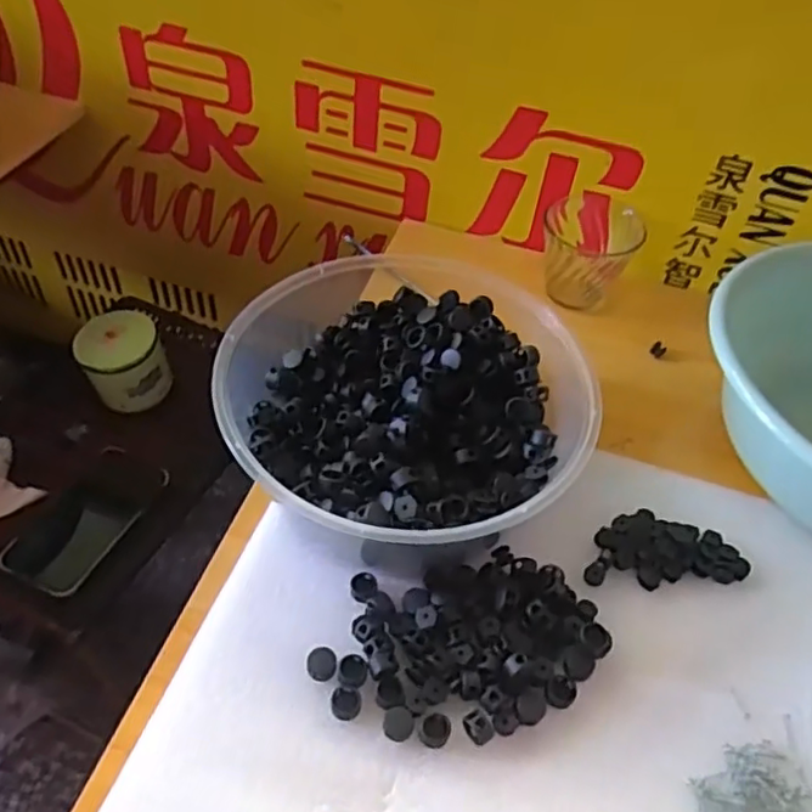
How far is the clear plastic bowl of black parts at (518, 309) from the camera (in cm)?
50.9
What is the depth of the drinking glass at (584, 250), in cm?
66.3
